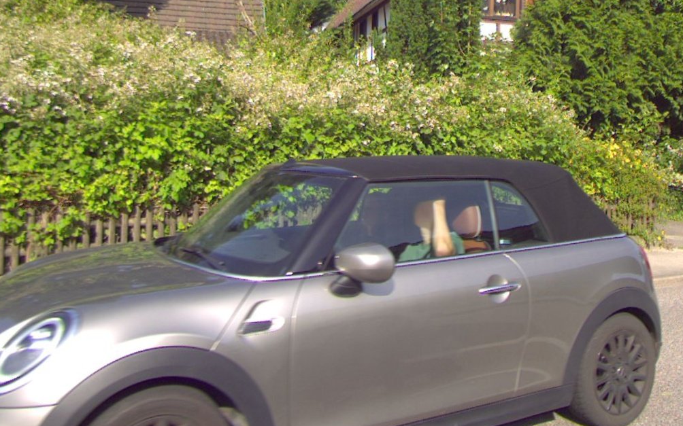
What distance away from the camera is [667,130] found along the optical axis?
1827 cm

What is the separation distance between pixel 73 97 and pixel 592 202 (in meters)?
4.93

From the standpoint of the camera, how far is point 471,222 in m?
4.45

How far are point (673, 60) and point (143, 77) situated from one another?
14.0 m

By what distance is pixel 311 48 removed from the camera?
45.8 ft

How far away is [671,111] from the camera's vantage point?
1696cm

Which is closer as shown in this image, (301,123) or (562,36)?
(301,123)

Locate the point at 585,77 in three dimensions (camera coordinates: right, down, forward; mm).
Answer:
(5967, -3196, 15899)

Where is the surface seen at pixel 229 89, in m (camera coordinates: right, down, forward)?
(-1.14, -1.23, 6.83)

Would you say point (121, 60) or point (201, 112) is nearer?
point (201, 112)

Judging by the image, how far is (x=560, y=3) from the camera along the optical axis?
17.5m

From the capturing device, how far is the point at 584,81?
1621 cm

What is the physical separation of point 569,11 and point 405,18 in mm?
6682

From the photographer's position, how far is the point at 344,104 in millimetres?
8056

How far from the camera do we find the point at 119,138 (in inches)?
249

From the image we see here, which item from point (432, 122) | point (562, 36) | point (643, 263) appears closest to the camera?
point (643, 263)

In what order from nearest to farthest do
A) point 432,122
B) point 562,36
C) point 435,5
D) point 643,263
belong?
point 643,263 < point 432,122 < point 435,5 < point 562,36

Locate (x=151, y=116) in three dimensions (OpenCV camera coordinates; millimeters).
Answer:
(-1812, -895, 6426)

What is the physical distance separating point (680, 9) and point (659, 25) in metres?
1.81

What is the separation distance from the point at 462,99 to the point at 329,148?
2.70 metres

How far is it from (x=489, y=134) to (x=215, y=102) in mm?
3094

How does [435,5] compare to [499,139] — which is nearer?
[499,139]

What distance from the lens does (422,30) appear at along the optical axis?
1245cm
